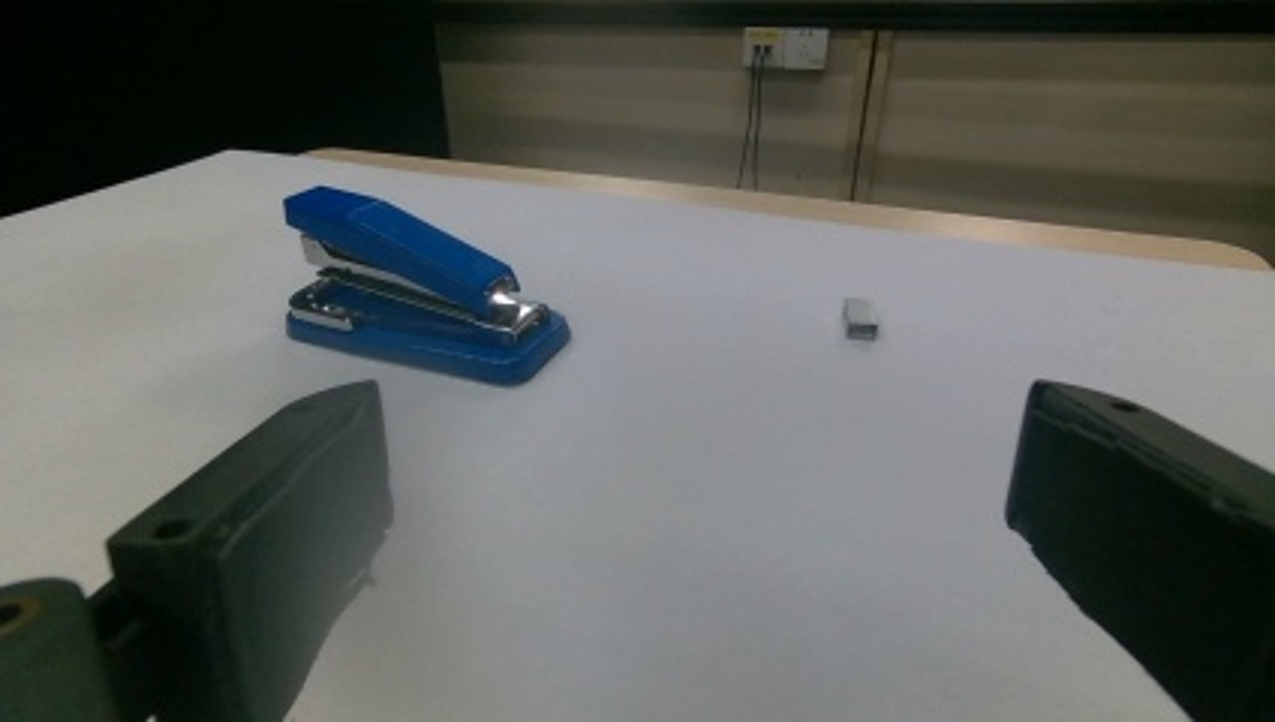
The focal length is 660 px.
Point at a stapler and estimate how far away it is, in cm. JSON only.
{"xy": [410, 302], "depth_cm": 28.4}
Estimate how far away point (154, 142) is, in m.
0.83
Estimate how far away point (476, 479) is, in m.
0.22
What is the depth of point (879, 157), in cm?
140.8
